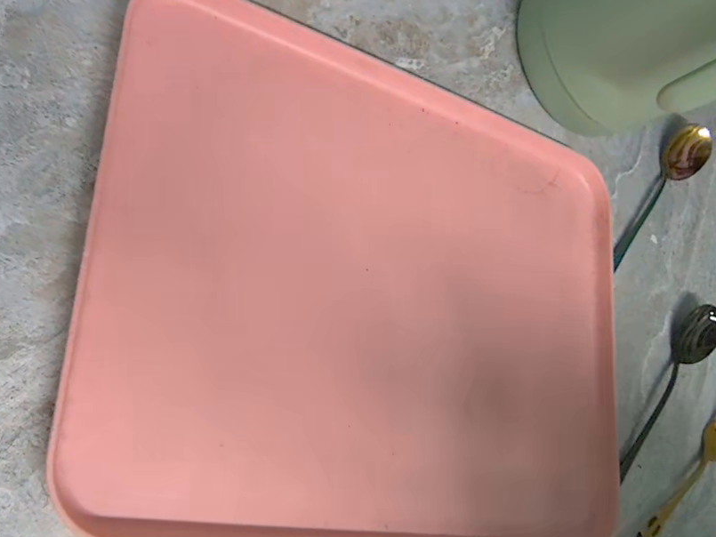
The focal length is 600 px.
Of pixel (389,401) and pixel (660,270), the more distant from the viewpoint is pixel (660,270).
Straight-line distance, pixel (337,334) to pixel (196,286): 9 cm.
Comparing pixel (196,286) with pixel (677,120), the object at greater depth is pixel (677,120).
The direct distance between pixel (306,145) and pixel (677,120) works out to 40 cm.
